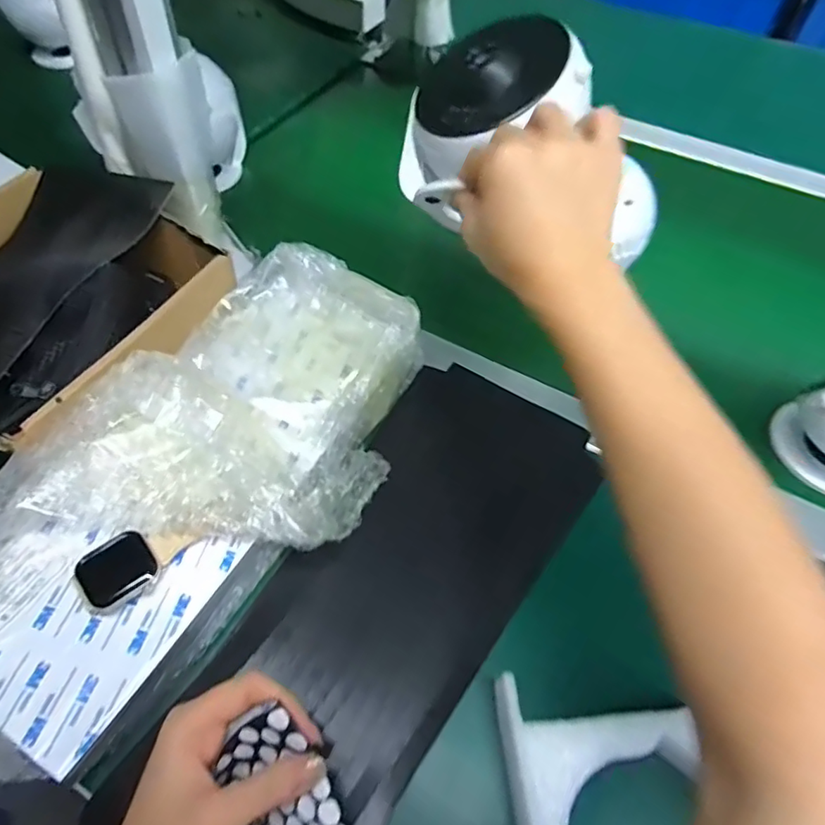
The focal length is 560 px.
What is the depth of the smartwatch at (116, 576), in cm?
31.7
